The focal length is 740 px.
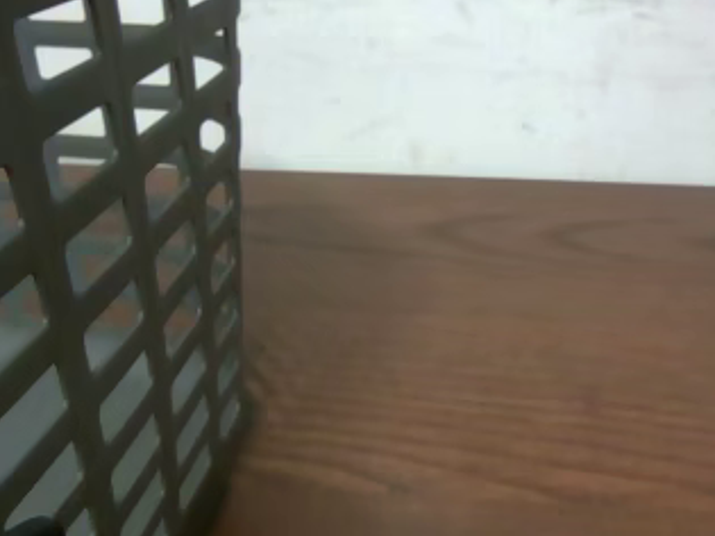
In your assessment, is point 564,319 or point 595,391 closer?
point 595,391

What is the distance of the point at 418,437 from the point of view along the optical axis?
0.35 metres

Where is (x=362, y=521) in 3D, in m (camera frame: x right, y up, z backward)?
(0.002, -0.108, -0.312)

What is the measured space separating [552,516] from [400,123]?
37.3 cm

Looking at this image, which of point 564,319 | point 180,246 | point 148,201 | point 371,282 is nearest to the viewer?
point 148,201

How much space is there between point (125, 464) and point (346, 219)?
0.36 m

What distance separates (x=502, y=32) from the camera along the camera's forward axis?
555mm

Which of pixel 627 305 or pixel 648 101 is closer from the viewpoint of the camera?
pixel 627 305

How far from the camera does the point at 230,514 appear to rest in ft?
1.05

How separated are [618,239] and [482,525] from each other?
282mm

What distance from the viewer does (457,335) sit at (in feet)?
1.39

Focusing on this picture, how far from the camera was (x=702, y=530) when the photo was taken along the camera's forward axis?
29.8 centimetres

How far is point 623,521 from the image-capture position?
0.999ft

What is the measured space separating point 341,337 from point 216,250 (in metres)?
0.18

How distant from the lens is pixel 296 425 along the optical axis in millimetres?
364

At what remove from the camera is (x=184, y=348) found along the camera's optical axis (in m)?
0.24

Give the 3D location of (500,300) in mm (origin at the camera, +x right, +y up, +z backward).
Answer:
(90, -21, -454)

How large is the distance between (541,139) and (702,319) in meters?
0.22

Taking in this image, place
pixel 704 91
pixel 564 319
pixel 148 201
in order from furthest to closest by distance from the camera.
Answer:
pixel 704 91 > pixel 564 319 > pixel 148 201

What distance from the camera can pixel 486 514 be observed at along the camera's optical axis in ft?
1.02

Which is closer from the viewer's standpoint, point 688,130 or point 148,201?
point 148,201

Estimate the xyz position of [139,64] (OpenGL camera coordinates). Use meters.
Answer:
(-0.052, 0.049, -0.186)

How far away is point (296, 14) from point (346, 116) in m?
0.09
